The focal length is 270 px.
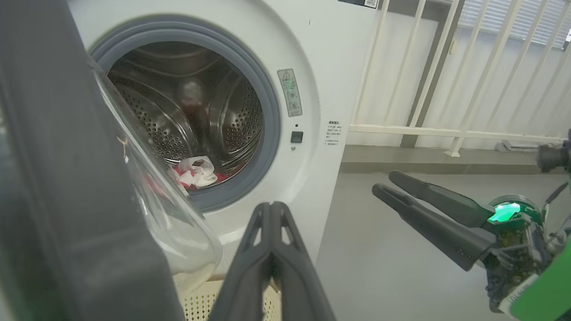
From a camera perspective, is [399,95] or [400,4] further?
[399,95]

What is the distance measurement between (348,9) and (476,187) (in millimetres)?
1561

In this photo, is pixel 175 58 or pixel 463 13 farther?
pixel 463 13

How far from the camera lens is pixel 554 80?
67.48 inches

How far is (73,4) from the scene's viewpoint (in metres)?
0.336

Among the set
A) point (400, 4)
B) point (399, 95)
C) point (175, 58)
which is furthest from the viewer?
point (399, 95)

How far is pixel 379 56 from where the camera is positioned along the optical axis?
4.919ft

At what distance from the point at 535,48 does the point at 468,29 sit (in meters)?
0.452

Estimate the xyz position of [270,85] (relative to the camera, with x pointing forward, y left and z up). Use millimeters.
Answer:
(449, 25, 122)

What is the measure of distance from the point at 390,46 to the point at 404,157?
63.6 cm

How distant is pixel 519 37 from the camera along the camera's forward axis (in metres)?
1.573

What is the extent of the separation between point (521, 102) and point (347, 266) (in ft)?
5.721

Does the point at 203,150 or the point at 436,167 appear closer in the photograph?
the point at 203,150

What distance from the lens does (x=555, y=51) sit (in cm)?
163.1

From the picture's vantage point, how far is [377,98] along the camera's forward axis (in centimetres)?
159.1

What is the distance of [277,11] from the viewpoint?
1.284 feet

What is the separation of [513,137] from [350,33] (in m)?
2.046

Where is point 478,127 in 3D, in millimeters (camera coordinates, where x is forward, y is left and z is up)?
(1827, -1274, 213)

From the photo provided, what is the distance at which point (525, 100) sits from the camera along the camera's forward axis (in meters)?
1.766

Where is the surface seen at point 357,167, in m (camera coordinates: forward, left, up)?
(1.521, -0.401, -0.045)

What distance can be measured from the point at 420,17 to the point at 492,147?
113.8 centimetres

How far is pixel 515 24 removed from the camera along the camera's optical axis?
1528 millimetres

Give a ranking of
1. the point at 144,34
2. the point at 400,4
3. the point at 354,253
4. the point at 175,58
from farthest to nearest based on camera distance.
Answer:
the point at 400,4, the point at 354,253, the point at 175,58, the point at 144,34
